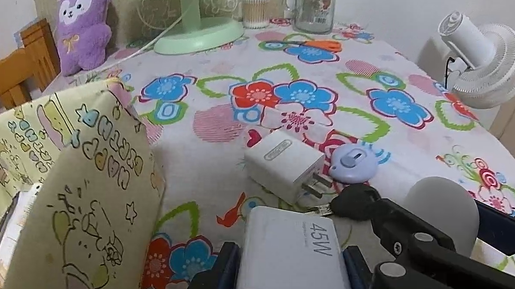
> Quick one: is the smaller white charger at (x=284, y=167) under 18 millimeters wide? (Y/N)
N
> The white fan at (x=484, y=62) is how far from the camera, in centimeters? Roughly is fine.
roughly 51 centimeters
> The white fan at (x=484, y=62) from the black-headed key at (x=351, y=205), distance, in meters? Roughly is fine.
roughly 0.67 meters
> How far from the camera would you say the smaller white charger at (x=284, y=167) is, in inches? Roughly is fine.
roughly 7 inches
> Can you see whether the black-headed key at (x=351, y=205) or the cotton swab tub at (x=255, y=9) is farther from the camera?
the cotton swab tub
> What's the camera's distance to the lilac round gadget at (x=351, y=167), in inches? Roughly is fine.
roughly 8 inches
